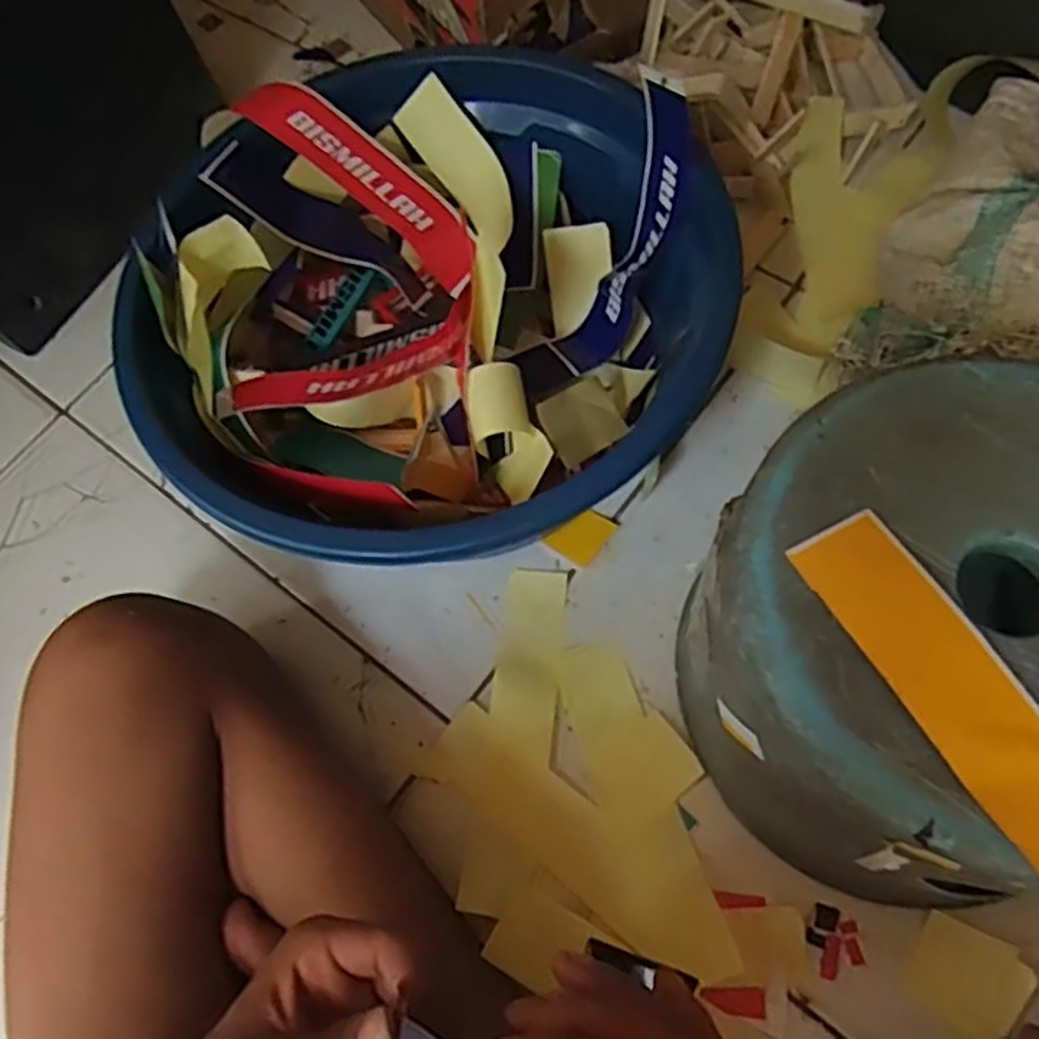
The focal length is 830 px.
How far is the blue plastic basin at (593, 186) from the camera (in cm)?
52.1
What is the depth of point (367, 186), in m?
0.552
